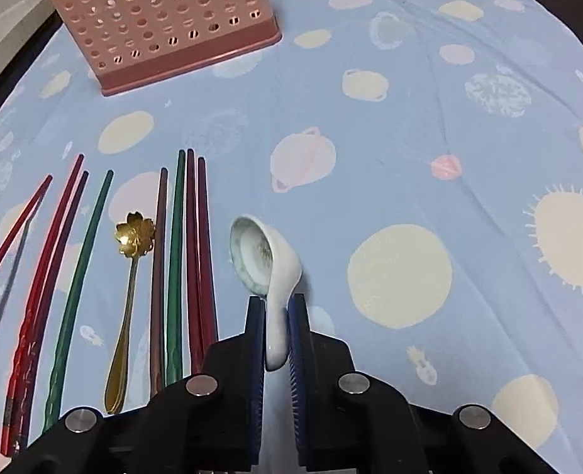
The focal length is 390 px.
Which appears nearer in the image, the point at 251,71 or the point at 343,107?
the point at 343,107

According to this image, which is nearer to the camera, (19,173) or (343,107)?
(343,107)

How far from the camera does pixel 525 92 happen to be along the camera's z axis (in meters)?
0.234

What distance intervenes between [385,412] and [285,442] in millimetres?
100

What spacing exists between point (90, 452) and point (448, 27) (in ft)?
1.215

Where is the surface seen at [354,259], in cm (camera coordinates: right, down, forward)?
(3.2, 1.2, 19.5)

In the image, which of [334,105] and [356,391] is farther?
[334,105]

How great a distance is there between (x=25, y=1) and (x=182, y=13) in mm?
649

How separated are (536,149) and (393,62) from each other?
12.9cm

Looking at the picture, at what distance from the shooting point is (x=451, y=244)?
0.187 m

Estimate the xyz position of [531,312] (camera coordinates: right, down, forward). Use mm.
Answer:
(115, 37, 159)

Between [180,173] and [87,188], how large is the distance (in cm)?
8.2

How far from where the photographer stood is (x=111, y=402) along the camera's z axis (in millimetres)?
173

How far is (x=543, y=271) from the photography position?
16.8 cm

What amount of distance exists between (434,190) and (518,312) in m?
0.082

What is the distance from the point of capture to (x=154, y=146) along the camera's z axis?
10.71 inches

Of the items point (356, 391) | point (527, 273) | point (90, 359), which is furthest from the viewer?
point (90, 359)

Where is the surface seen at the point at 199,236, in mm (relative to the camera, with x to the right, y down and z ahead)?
(-53, 0, 219)

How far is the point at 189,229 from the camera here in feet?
0.731

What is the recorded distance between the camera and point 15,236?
25.6 cm

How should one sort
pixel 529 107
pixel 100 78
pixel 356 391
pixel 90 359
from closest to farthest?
pixel 356 391 < pixel 90 359 < pixel 529 107 < pixel 100 78

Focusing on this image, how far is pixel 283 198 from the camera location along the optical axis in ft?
0.732

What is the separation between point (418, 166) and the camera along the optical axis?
21.7cm
